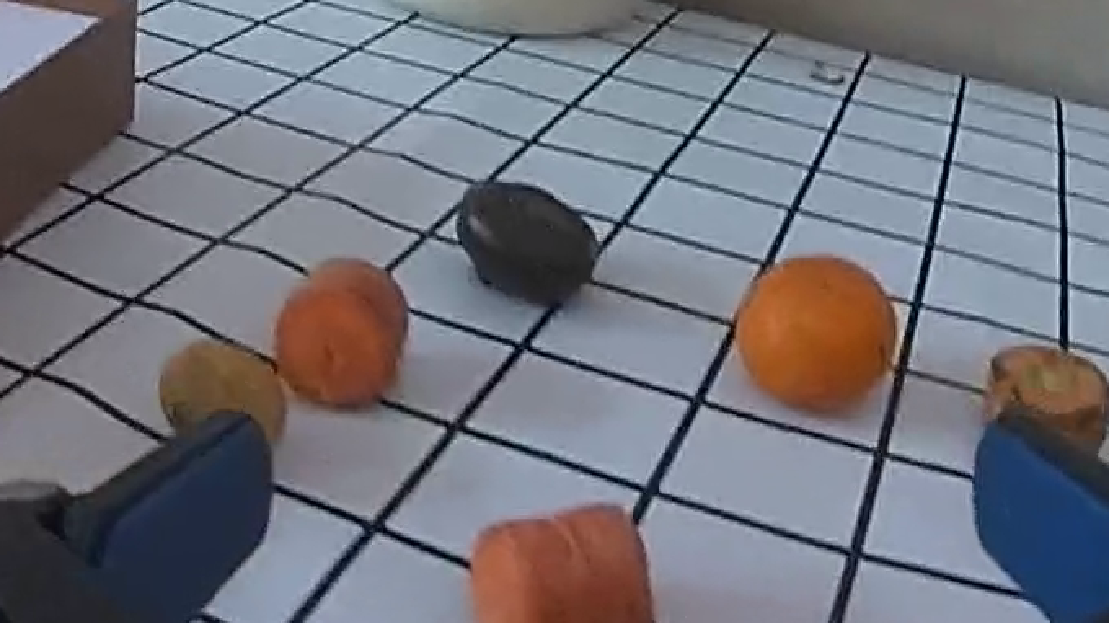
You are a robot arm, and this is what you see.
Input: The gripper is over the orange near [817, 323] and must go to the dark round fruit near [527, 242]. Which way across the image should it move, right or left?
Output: left
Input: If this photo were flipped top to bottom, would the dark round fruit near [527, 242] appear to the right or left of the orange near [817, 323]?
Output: left
